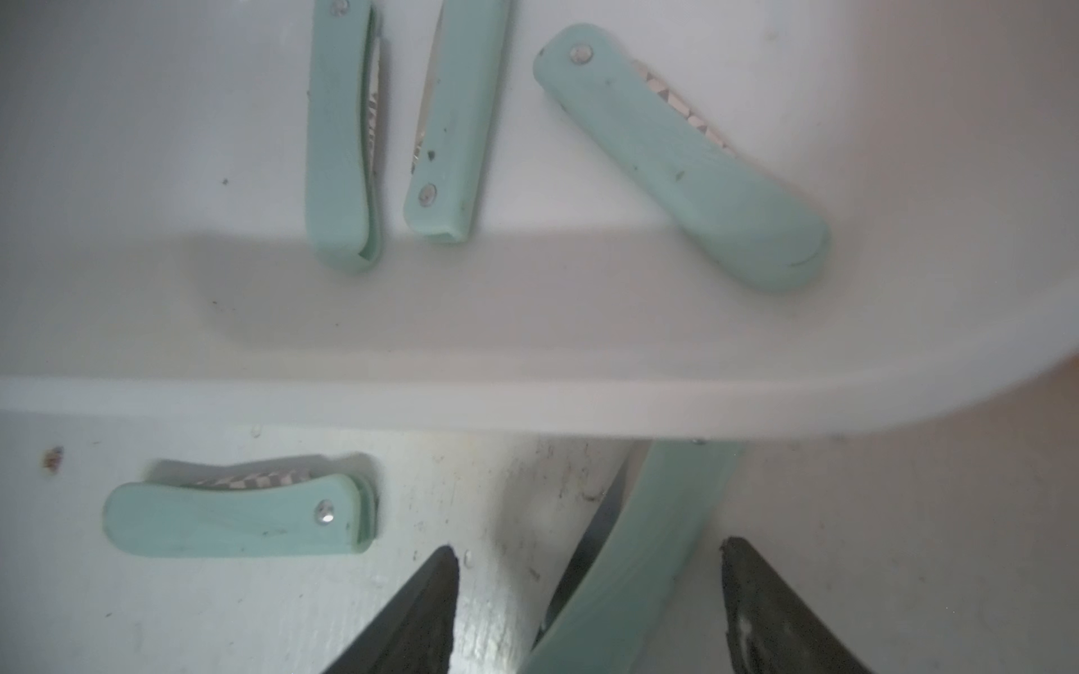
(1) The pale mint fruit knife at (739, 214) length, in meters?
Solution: 0.098 meters
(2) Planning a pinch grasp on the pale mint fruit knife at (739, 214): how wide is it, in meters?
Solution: 0.024 meters
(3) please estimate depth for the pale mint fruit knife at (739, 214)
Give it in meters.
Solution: 0.098 meters
